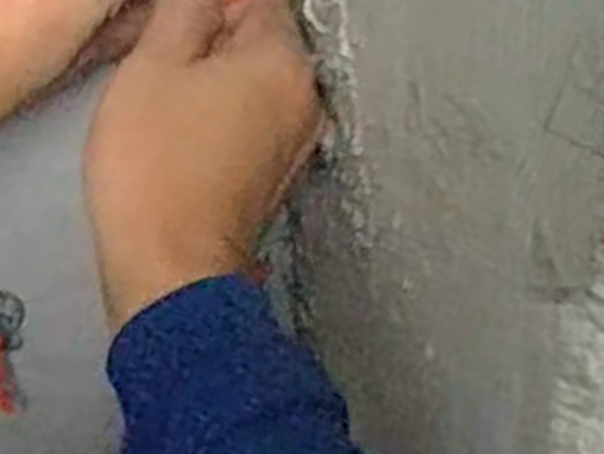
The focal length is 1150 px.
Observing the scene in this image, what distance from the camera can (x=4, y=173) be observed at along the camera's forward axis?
0.527 metres

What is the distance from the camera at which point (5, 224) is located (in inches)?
21.43

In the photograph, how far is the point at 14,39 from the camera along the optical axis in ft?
1.221

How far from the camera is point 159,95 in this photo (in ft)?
1.197

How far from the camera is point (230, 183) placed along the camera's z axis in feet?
1.182

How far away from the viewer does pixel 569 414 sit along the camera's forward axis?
24.0 centimetres

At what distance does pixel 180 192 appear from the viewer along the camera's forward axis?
35.5 cm

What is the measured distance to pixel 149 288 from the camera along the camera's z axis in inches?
13.58

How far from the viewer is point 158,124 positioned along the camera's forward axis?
361 millimetres
